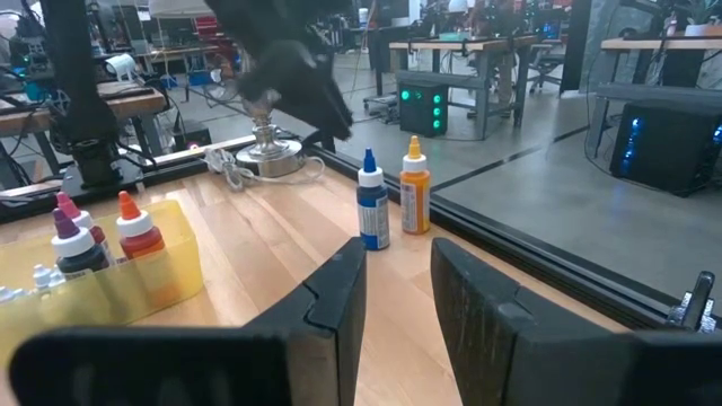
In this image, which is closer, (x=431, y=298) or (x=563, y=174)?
(x=431, y=298)

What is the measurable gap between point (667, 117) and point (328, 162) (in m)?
2.994

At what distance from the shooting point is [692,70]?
2.877 meters

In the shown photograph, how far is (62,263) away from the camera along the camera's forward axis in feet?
1.032

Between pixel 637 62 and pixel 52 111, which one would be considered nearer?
pixel 52 111

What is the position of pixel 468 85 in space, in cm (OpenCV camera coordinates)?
(110.6, -118.3, 364.4)

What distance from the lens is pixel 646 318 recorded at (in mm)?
296

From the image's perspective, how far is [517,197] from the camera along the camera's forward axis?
8.780 ft

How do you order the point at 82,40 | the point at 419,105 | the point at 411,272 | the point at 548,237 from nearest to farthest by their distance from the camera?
the point at 411,272 → the point at 82,40 → the point at 548,237 → the point at 419,105

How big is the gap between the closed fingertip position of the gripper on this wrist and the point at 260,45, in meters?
0.271

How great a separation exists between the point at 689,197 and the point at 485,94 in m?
1.854

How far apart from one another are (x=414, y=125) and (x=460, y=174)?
127.8cm

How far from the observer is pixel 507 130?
4130mm

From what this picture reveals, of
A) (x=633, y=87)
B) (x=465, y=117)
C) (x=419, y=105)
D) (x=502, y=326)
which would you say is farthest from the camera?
(x=465, y=117)

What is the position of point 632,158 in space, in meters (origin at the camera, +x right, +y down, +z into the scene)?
(2.167, -0.352, 2.853)

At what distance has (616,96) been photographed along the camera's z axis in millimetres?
2891

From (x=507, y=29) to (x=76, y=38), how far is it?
4116mm

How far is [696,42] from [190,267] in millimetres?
2961

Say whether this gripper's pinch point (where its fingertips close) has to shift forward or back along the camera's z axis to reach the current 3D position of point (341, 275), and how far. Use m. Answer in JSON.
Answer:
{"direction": "back", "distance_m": 0.026}

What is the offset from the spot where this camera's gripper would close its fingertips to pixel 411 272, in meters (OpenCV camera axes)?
(0.046, 0.056, 0.284)

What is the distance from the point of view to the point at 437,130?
4.088 meters

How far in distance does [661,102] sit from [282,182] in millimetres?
3115

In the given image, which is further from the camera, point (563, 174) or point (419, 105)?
point (419, 105)

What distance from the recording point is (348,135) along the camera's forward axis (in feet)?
1.144

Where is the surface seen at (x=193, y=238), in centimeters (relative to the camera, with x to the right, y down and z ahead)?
(-16.1, 3.5, 35.3)

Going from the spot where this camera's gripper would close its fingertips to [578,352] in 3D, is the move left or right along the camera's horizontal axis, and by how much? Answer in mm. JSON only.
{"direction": "right", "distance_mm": 17}

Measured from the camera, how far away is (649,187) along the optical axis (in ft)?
8.808
